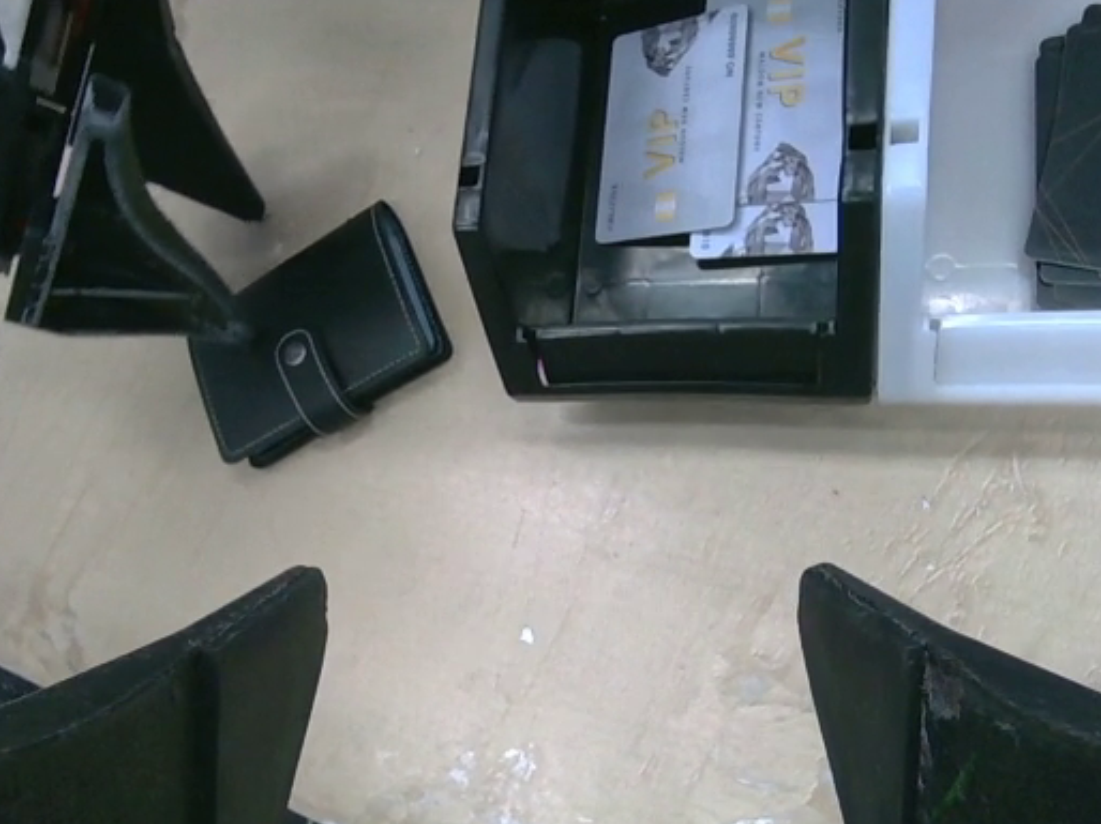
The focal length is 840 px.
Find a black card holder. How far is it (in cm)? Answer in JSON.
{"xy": [345, 322], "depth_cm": 33.6}
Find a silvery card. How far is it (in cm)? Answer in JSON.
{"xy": [669, 172], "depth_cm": 30.5}
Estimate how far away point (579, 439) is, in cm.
31.3
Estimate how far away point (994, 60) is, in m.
0.28
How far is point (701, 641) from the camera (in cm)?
28.7
